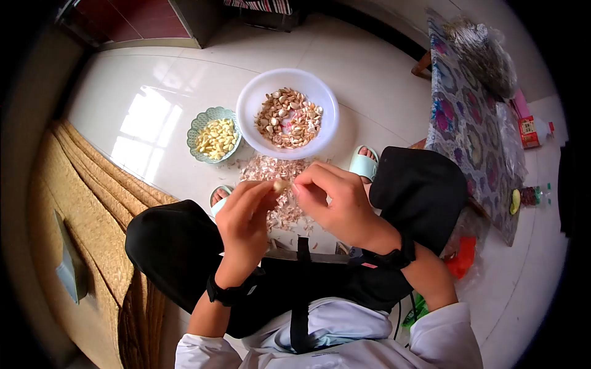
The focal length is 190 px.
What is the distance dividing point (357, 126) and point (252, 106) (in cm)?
40.2

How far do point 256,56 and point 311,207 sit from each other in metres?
0.76

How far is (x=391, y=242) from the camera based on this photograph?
0.613 feet

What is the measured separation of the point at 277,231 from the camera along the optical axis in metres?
0.66

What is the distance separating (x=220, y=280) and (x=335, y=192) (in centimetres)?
17.8

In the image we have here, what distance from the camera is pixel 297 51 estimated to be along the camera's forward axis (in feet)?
2.18

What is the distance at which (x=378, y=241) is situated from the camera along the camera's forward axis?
18.4 cm

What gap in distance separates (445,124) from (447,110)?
1.97 inches

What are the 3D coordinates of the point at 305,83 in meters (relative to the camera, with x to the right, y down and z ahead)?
(0.073, -0.380, 0.599)

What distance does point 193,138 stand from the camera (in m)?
0.62

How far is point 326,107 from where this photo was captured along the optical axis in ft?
2.01

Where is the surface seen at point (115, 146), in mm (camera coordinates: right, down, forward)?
(-2233, -567, 1691)

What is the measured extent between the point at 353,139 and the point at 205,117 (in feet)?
1.85

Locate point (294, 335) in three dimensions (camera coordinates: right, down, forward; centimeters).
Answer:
(1.7, 25.6, 25.7)

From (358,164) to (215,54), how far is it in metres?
0.77

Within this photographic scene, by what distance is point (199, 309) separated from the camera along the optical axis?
216 mm

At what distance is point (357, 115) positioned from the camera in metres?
0.66

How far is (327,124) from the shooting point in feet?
2.02
